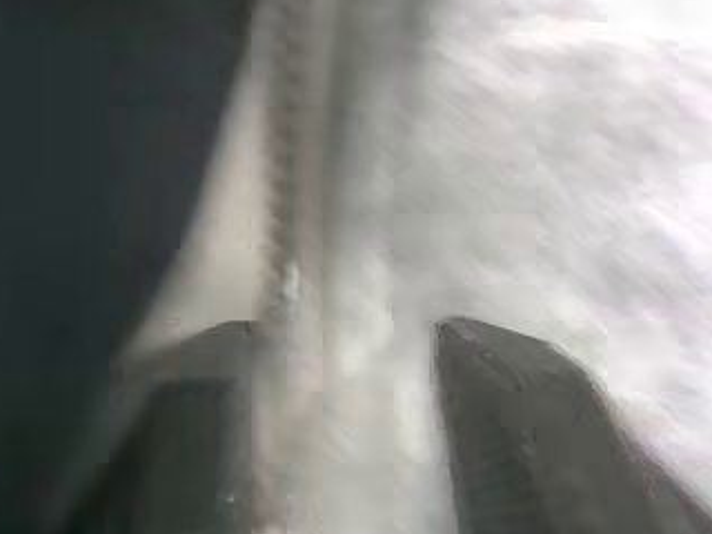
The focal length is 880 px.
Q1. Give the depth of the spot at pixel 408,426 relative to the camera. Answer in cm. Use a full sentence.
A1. The spot at pixel 408,426 appears at a camera distance of 10.1cm.

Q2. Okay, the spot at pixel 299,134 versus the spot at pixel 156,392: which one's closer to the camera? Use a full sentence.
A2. Between the spot at pixel 299,134 and the spot at pixel 156,392, the one more in the foreground is the spot at pixel 156,392.

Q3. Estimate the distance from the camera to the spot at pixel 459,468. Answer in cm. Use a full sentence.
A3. Looking through the camera, the spot at pixel 459,468 is about 8.8cm away.

